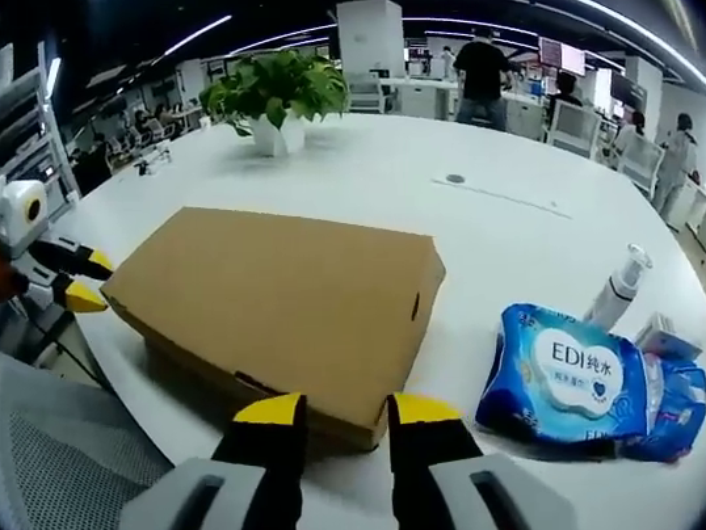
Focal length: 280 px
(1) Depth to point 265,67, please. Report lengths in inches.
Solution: 18.7
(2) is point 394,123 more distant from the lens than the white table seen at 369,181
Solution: yep
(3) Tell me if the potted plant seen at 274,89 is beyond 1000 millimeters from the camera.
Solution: nope
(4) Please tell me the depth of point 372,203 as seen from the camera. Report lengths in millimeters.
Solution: 443
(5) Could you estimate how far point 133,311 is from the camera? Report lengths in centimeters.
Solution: 17.6
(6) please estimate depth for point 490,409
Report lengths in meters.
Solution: 0.167
